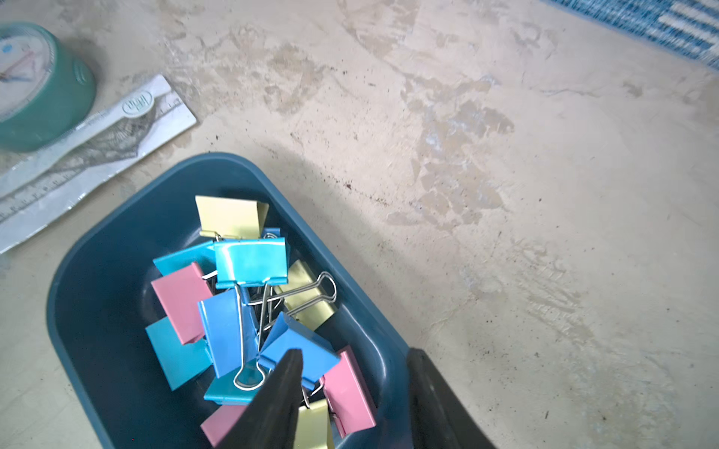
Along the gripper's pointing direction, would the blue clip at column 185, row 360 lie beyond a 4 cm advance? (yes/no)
yes
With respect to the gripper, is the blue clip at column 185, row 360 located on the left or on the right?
The blue clip at column 185, row 360? left.
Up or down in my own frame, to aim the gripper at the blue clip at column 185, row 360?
Move the gripper down.
